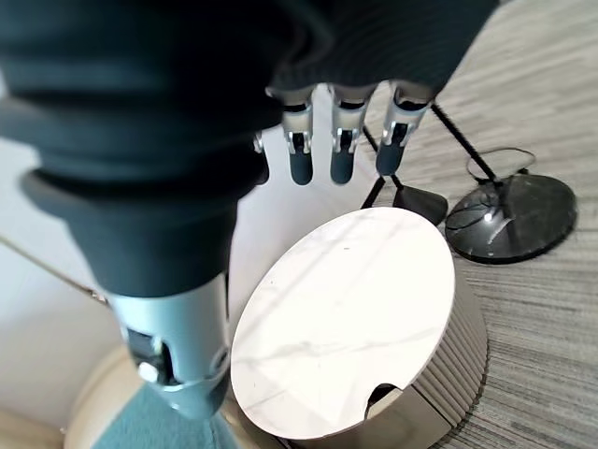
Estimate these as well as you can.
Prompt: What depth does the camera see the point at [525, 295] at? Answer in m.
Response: That's 0.697 m.

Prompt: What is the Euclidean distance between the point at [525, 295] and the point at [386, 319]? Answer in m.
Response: approx 0.410 m

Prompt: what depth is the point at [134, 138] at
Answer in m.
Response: I'd estimate 0.045 m.

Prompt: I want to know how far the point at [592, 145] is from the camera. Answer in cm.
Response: Looks like 85.0 cm.

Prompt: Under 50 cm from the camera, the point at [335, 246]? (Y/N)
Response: N

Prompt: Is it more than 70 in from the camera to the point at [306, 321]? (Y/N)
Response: N

